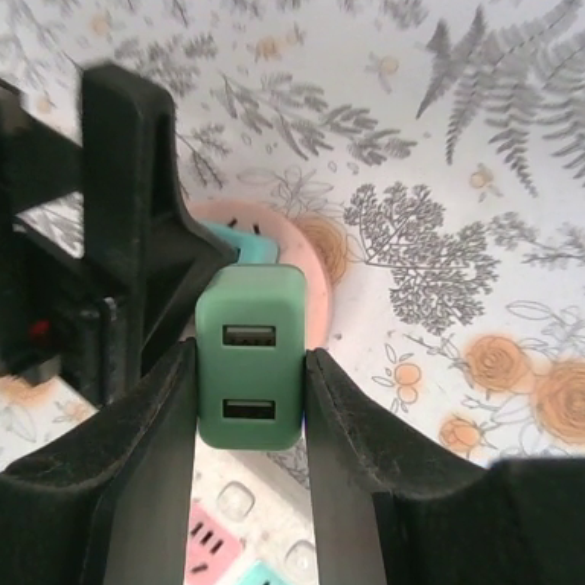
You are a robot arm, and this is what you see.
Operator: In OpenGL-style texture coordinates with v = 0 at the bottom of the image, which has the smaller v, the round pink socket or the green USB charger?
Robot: the green USB charger
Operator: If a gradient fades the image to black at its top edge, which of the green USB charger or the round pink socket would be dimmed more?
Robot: the round pink socket
